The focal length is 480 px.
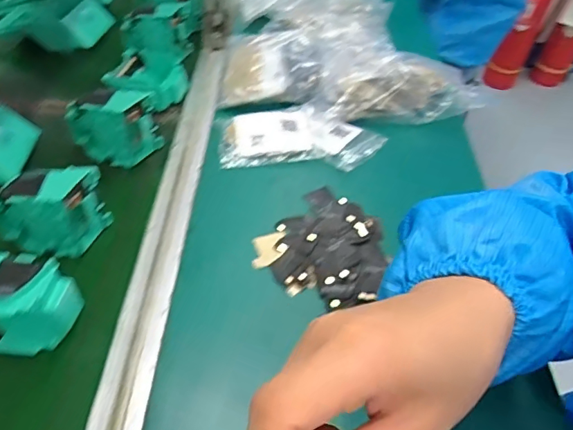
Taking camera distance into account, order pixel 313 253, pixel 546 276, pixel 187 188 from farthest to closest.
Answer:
1. pixel 187 188
2. pixel 313 253
3. pixel 546 276

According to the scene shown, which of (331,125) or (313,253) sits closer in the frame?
(313,253)

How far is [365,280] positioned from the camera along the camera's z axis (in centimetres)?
41.9

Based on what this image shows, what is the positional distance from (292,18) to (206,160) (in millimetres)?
283

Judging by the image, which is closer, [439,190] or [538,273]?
[538,273]

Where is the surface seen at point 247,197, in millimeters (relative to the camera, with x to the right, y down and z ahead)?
(-41, -19, 493)

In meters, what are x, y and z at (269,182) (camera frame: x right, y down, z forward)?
(-0.018, -0.035, 0.498)

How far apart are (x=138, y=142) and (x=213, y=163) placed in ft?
0.271

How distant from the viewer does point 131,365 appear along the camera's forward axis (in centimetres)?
35.8

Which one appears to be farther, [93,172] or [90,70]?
[90,70]

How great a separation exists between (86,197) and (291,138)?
0.737ft

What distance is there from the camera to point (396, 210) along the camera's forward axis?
66.1 centimetres

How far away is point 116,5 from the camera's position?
28.01 inches

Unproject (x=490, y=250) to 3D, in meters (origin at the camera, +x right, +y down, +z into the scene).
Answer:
(0.105, 0.018, 0.251)

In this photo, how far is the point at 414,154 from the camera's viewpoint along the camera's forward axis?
23.44 inches

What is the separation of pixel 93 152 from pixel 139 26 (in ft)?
0.623

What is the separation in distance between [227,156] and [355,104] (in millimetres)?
164

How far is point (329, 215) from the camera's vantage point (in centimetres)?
45.8

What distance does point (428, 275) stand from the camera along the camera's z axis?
0.860 ft

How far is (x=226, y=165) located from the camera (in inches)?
19.55

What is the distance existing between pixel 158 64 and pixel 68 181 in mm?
256

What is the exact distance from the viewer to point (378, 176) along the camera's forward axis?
61.4 cm

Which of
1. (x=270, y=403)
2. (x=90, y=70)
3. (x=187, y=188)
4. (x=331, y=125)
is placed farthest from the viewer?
(x=90, y=70)
